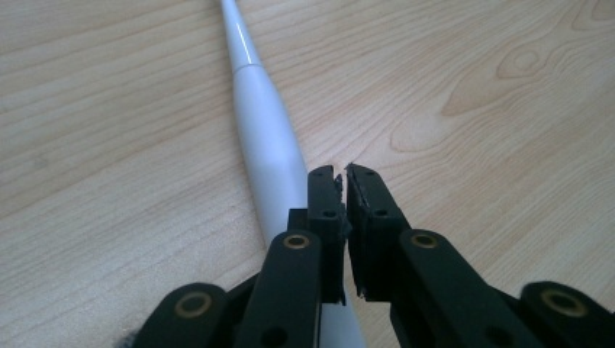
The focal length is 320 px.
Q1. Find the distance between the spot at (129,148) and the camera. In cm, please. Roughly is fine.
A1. 14 cm

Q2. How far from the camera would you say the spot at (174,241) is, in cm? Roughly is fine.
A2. 13 cm

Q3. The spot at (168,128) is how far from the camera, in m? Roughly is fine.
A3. 0.15 m

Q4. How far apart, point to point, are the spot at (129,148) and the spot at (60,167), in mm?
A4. 28 mm

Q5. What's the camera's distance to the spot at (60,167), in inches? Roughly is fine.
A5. 5 in

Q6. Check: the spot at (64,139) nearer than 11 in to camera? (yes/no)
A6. Yes

